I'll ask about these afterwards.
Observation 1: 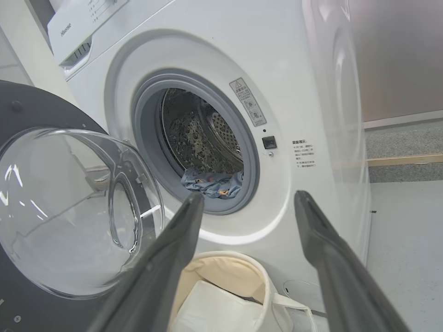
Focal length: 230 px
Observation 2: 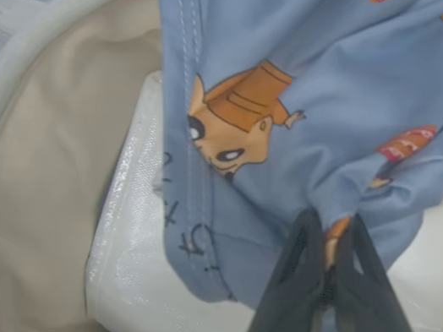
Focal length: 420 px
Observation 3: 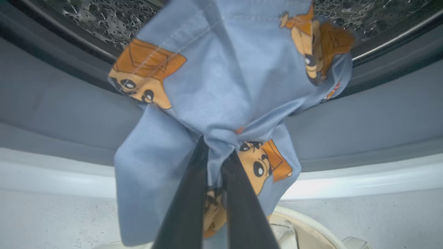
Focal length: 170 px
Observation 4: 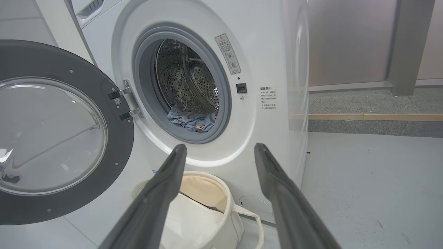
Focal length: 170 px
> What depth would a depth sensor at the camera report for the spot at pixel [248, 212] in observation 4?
approximately 17 inches
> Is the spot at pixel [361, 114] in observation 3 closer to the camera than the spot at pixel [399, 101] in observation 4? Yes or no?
yes
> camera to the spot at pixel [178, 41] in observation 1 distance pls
approximately 15 inches
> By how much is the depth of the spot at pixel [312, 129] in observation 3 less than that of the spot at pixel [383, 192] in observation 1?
27 inches
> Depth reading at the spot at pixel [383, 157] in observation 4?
approximately 28 inches
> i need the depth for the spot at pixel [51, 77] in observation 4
approximately 16 inches
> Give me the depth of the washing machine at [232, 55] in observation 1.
approximately 13 inches
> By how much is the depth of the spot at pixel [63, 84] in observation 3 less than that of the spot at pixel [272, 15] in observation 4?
6 inches
